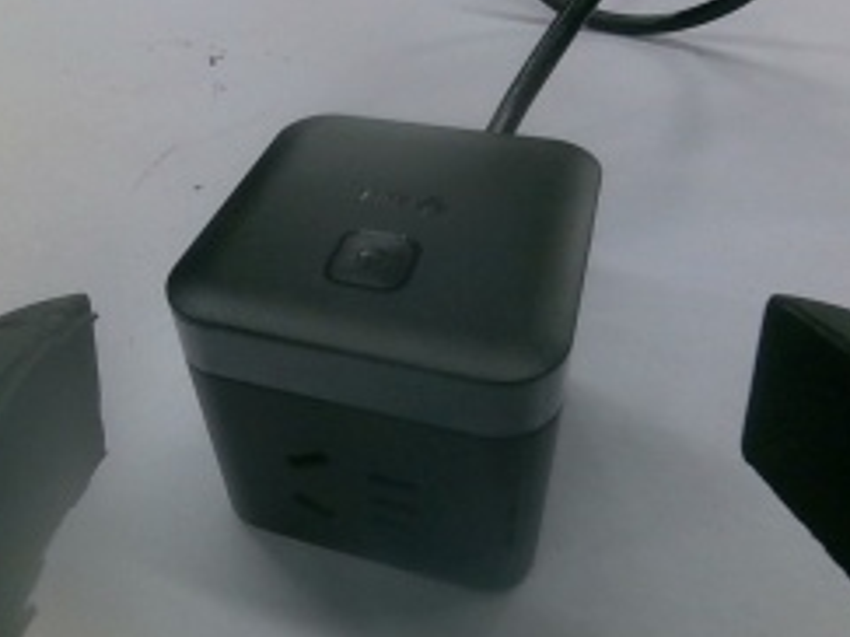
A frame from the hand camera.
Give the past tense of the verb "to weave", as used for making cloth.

Wove

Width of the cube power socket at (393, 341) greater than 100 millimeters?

No

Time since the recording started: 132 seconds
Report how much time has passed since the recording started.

132 seconds have passed since the recording started.

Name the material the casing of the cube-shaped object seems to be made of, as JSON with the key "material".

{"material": "plastic"}

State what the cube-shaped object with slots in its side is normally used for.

Powering electrical devices

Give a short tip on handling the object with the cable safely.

Keep it dry and don't pull the cable

